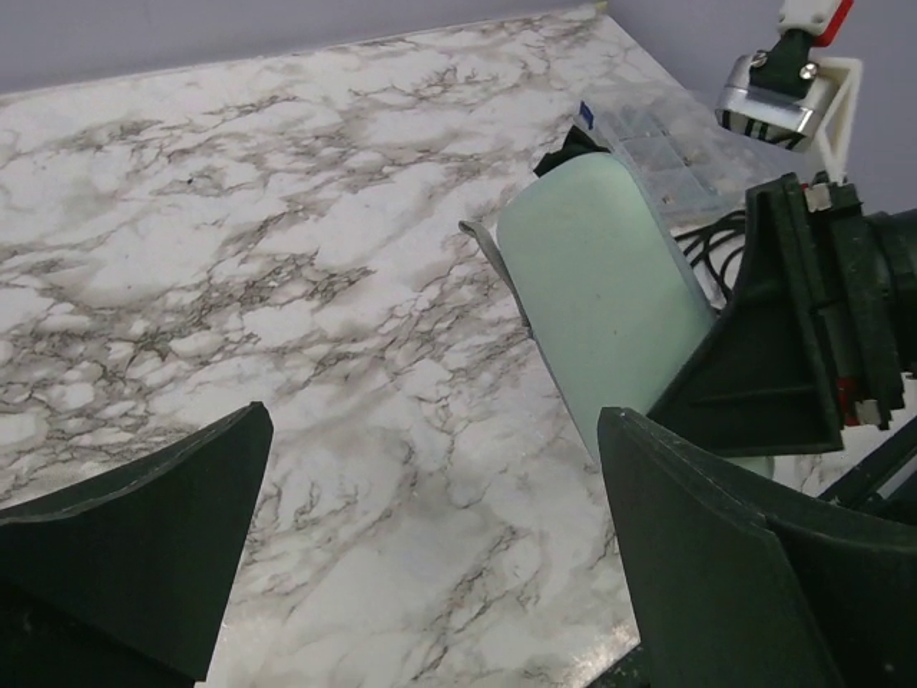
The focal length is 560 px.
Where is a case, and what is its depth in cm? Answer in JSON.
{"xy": [609, 287], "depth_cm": 25.0}
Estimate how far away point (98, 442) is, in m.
0.401
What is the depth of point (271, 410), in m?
0.440
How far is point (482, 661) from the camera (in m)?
0.381
